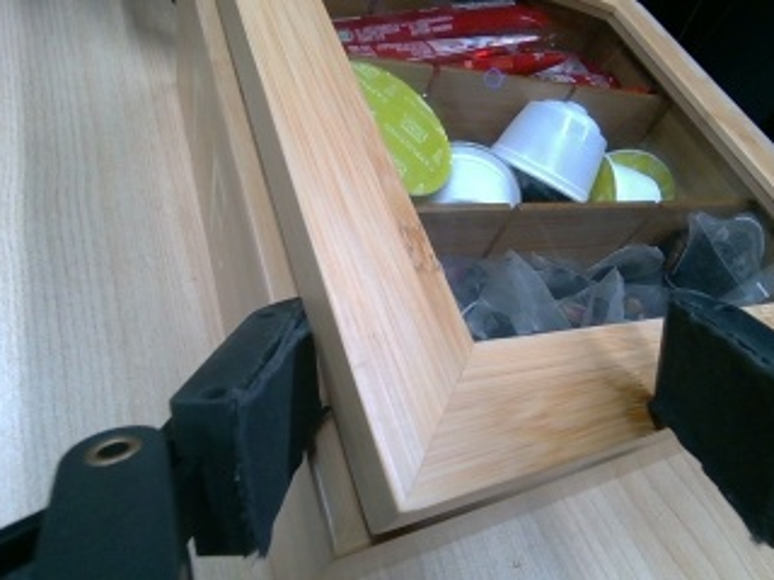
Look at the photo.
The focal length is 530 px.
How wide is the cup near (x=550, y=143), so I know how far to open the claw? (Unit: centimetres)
4.0 centimeters

